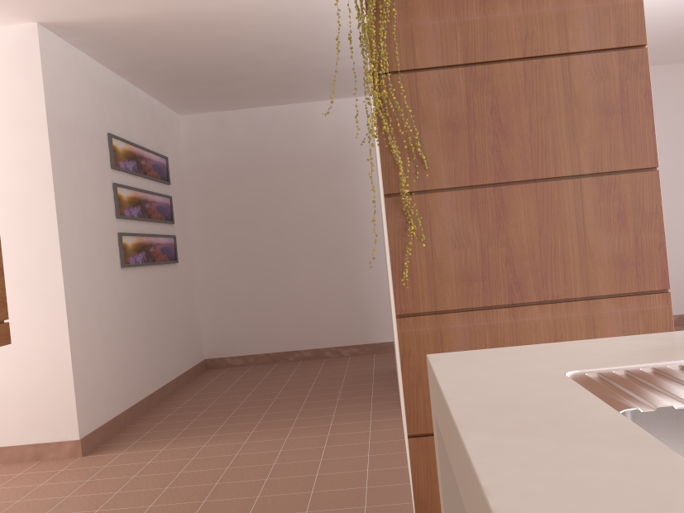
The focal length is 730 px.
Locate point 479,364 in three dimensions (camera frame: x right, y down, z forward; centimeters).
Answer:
(26, 20, 137)

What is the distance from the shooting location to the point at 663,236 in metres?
2.37

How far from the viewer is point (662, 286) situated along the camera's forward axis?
93.4 inches

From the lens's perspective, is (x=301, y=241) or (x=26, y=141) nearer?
(x=26, y=141)

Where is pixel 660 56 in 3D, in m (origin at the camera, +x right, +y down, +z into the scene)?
(2.89, -1.81, 6.59)

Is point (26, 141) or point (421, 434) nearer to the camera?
point (421, 434)

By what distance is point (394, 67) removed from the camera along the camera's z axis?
2.41 meters

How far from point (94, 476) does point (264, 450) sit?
2.87ft

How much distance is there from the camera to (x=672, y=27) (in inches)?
221

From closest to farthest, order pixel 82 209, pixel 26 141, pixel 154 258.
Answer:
pixel 26 141, pixel 82 209, pixel 154 258

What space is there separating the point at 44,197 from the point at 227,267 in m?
3.07

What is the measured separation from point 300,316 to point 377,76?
501 centimetres

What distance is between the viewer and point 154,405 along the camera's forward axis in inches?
219

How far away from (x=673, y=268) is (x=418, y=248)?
17.8ft

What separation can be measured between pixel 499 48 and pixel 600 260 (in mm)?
766

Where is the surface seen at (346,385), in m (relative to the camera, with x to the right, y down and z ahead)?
(0.03, 0.99, 5.59)

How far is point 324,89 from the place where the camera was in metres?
6.66

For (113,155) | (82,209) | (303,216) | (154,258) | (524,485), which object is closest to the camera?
(524,485)

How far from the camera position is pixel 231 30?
15.4 feet

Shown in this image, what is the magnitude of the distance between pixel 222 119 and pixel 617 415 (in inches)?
262

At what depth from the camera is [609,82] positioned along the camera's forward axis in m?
2.37

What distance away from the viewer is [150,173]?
6.06 m
